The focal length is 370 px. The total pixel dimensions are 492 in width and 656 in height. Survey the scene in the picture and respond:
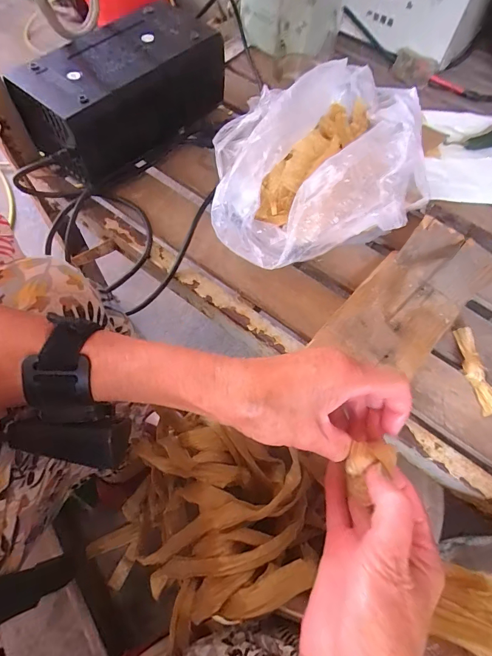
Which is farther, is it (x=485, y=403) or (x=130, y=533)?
(x=130, y=533)

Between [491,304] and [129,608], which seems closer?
[491,304]

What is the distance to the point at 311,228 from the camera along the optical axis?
0.341 m

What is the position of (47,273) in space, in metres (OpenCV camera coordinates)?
(-0.144, -0.040, 0.269)

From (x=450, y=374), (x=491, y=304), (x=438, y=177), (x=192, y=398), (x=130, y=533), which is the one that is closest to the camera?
(x=192, y=398)

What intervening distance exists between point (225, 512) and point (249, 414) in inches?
8.41

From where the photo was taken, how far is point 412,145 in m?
0.332

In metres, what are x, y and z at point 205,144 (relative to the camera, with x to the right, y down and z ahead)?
(-0.049, -0.222, 0.449)

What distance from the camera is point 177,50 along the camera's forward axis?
0.385 m

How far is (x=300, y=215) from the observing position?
34.6cm

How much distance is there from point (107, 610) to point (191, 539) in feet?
0.900

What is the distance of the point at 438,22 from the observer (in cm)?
47.1

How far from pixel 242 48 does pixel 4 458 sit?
0.601 m

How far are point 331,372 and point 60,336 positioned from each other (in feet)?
0.510

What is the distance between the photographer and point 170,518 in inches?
17.36

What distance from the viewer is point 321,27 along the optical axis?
461 millimetres

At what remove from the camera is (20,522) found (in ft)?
0.906

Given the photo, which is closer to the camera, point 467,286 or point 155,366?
point 155,366

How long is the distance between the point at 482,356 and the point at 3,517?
16.23 inches

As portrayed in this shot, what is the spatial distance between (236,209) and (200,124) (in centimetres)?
18.6

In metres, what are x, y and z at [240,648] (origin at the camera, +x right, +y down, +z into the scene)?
(-0.005, 0.260, 0.302)

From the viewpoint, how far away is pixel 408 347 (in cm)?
32.7

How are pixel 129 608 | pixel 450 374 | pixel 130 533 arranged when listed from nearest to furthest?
pixel 450 374 → pixel 129 608 → pixel 130 533
